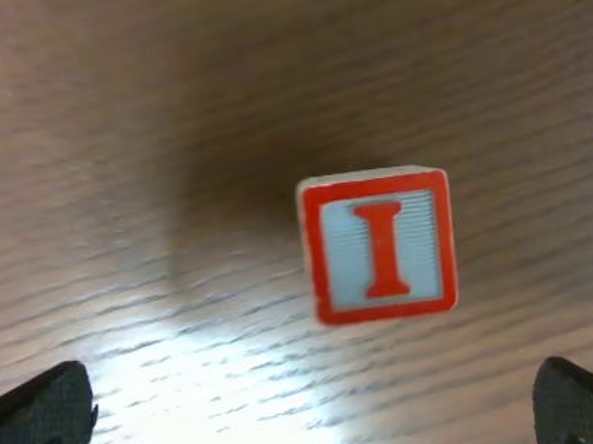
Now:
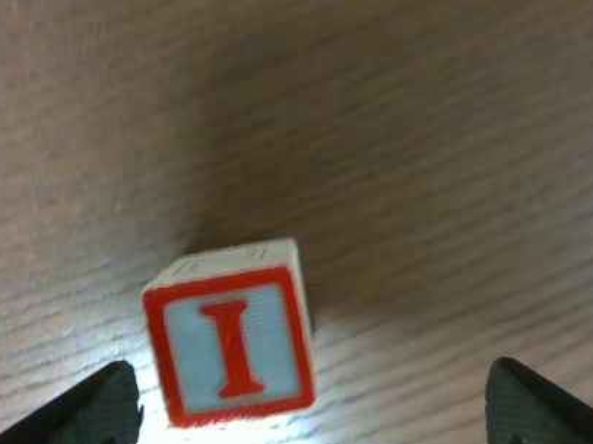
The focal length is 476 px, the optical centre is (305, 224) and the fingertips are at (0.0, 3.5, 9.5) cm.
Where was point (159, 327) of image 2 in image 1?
[315, 226]
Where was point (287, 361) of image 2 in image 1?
[432, 264]
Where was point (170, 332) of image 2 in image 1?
[324, 231]
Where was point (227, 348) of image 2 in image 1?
[377, 248]
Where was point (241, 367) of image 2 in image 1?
[390, 268]
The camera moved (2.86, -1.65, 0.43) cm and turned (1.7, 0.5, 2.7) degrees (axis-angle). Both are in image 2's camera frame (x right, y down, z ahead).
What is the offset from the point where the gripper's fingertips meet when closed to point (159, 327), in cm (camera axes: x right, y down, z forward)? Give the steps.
Match in image 1: (315, 226)
Lens distortion: small
Corrected for the turn = (315, 226) rotated by (-1.7, -0.5, -2.7) degrees = (311, 240)
Parallax in x = 311 - 159 = 152 px
Pixels from centre = 311 - 305 = 6 px
Depth = (focal length × move right - pixels from centre × move ahead) / parallax = (476 × 2.86 - 6 × 0.43) / 152 = (1361.36 - 2.58) / 152 = 1358.78 / 152 = 8.9 cm
Right of the camera = (x - centre x) × depth / focal length = (159 - 305) × 8.9 / 476 = -2.7 cm
Down from the camera = (y - centre y) × depth / focal length = (327 - 224) × 8.9 / 476 = 1.9 cm
Offset = (right, down, depth) - fingertips = (-2.7, 1.9, 8.9) - (0.0, 3.5, 9.5) = (-2.7, -1.6, -0.6) cm
If I closed now, would that point be between the fingertips? maybe
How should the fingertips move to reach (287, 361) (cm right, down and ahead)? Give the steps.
Match in image 1: (432, 264)
Lens distortion: small
Corrected for the turn = (432, 264) rotated by (-1.7, -0.5, -2.7) degrees = (430, 272)
Parallax in x = 430 - 287 = 143 px
Pixels from centre = 430 - 305 = 125 px
Depth = (focal length × move right - pixels from centre × move ahead) / parallax = (476 × 2.86 - 125 × 0.43) / 143 = (1361.36 - 53.75) / 143 = 1307.61 / 143 = 9.1 cm
Right of the camera = (x - centre x) × depth / focal length = (287 - 305) × 9.1 / 476 = -0.3 cm
Down from the camera = (y - centre y) × depth / focal length = (361 - 224) × 9.1 / 476 = 2.6 cm
Offset = (right, down, depth) - fingertips = (-0.3, 2.6, 9.1) - (0.0, 3.5, 9.5) = (-0.3, -0.9, -0.4) cm
If I closed now, would that point be between the fingertips? yes
